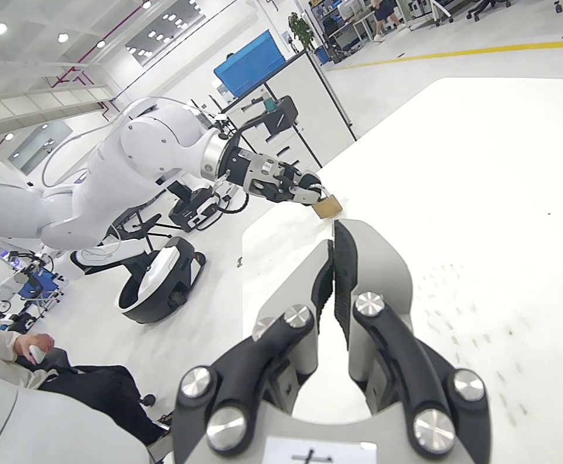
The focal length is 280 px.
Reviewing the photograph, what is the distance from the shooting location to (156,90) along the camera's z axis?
5896 mm

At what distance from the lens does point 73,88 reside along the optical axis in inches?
228.96

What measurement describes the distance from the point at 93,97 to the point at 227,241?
5.242 metres

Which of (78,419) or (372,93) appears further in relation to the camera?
(372,93)

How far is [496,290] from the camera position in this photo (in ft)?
0.698

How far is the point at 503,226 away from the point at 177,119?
17.24 inches

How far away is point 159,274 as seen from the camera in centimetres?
244.2

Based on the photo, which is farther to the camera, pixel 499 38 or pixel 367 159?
pixel 499 38

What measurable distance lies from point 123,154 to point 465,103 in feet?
1.828

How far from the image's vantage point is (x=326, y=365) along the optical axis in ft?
0.942

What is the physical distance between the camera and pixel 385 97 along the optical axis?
3.024 m

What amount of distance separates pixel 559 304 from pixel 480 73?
8.813ft

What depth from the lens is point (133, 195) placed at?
1.551 ft

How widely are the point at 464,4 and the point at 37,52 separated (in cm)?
702.3

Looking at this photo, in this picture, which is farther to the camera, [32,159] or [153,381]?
[32,159]

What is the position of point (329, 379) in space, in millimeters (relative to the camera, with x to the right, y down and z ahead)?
(49, 146, 273)

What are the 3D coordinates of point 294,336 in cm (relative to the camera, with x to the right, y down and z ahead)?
(0.4, 3.0, 8.2)

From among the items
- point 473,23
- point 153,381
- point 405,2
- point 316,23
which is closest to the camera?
point 153,381

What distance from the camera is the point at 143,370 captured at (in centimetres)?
217.0

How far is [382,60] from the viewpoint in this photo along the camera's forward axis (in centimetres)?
427.2

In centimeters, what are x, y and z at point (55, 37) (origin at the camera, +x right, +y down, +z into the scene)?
(-394.2, -337.0, 507.2)

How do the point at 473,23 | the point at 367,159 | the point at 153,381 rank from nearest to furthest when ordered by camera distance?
the point at 367,159
the point at 153,381
the point at 473,23

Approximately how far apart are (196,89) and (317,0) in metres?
2.861
